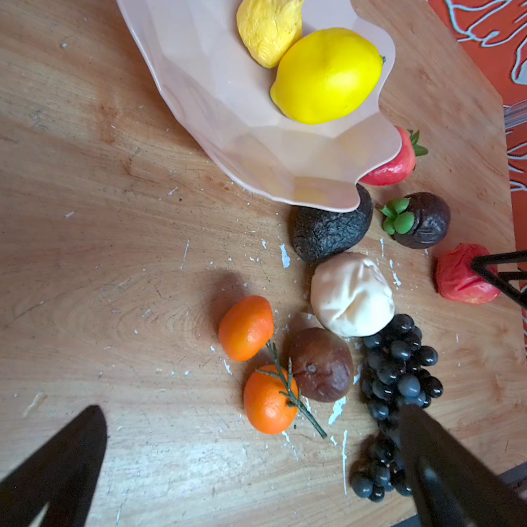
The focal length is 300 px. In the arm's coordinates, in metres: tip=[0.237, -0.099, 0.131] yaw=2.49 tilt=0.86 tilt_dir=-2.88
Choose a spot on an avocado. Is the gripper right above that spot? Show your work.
Avocado: at (326, 232)
Spot straight below the gripper: (140, 364)
Error right in the image ≈ 0.130 m
Error up in the image ≈ 0.089 m
Image right, in the arm's axes = (cos(yaw), sin(yaw)) = (cos(2.49), sin(2.49)) = (-0.795, 0.606)
Image up, in the arm's axes = (-sin(yaw), cos(yaw)) = (-0.606, -0.795)
Move = error right × image right + error up × image up = 0.130 × (-0.795, 0.606) + 0.089 × (-0.606, -0.795) = (-0.157, 0.008) m
Target = tip + move = (0.237, -0.099) + (-0.157, 0.008) = (0.080, -0.091) m
Distance to move = √((-0.157)² + 0.008²) = 0.157 m
Lined up (within 0.02 m)? 0.157 ≥ 0.02, so no
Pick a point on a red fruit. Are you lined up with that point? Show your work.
Red fruit: at (385, 177)
Spot straight below the gripper: (140, 364)
Error right in the image ≈ 0.239 m
Error up in the image ≈ 0.161 m
Image right, in the arm's axes = (cos(yaw), sin(yaw)) = (cos(2.49), sin(2.49)) = (-0.795, 0.606)
Image up, in the arm's axes = (-sin(yaw), cos(yaw)) = (-0.606, -0.795)
Move = error right × image right + error up × image up = 0.239 × (-0.795, 0.606) + 0.161 × (-0.606, -0.795) = (-0.288, 0.017) m
Target = tip + move = (0.237, -0.099) + (-0.288, 0.017) = (-0.051, -0.082) m
Distance to move = √((-0.288)² + 0.017²) = 0.289 m
Lined up (within 0.02 m)? 0.289 ≥ 0.02, so no
